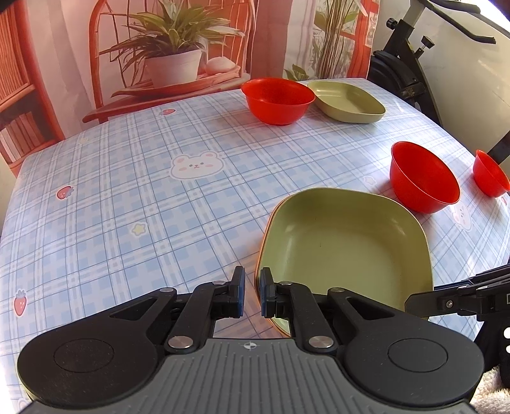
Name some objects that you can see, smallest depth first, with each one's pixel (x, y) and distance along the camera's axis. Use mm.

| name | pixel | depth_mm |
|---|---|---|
| red bowl | [422, 182] | 286 |
| red bowl | [273, 101] | 379 |
| black exercise bike | [397, 68] | 676 |

